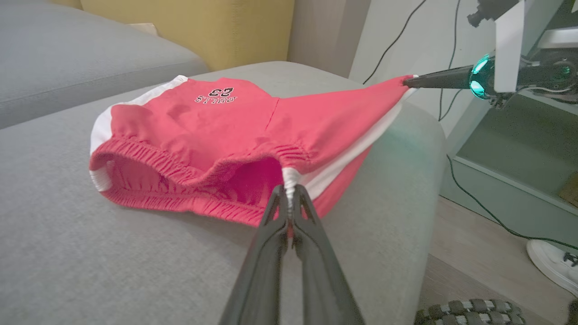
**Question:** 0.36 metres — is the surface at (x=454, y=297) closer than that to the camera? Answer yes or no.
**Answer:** No

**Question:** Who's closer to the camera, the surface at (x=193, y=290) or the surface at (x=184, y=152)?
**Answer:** The surface at (x=193, y=290)

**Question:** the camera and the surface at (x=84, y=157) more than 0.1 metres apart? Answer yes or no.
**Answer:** Yes

